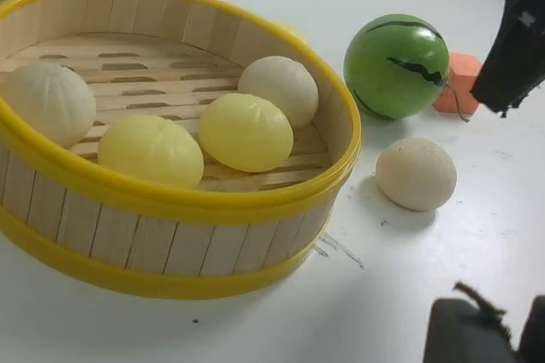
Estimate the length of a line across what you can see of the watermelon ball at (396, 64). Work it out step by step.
Real size ≈ 7.6 cm
Endpoints: (371, 20), (423, 110)
Apparent size = √((423 - 371)² + (110 - 20)²) = 104 px
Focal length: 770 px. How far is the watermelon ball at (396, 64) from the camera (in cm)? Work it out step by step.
Depth = focal length × real size / apparent size = 770 × 7.6 / 104 = 56.3 cm
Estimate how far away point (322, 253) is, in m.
0.45
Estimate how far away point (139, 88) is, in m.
0.49
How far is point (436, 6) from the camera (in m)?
0.81
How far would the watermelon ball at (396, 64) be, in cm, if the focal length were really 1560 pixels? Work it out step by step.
Depth = focal length × real size / apparent size = 1560 × 7.6 / 104 = 114.0 cm
